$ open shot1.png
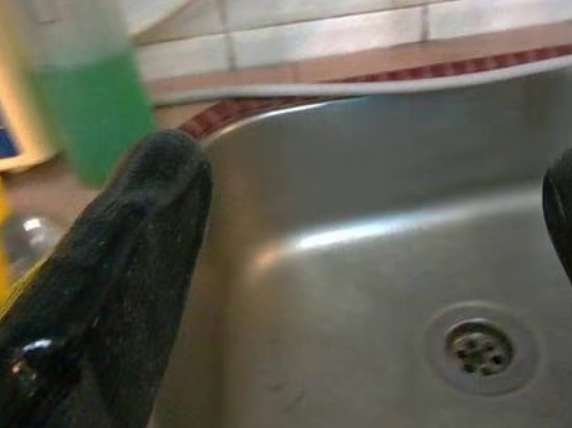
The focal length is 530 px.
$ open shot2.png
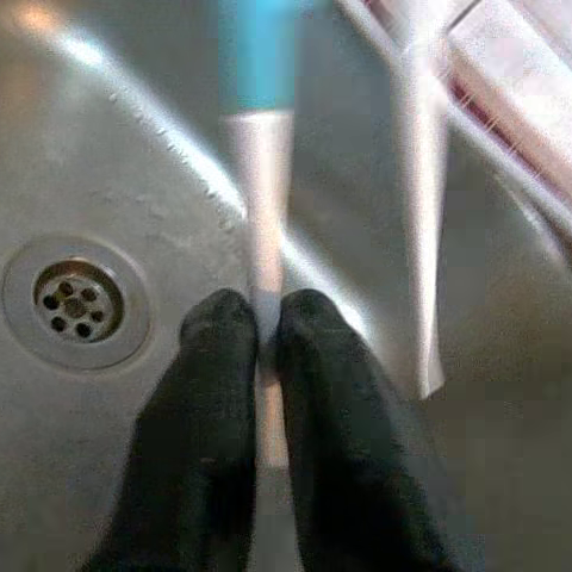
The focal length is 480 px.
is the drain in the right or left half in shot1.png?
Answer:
right
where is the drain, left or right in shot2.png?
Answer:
left
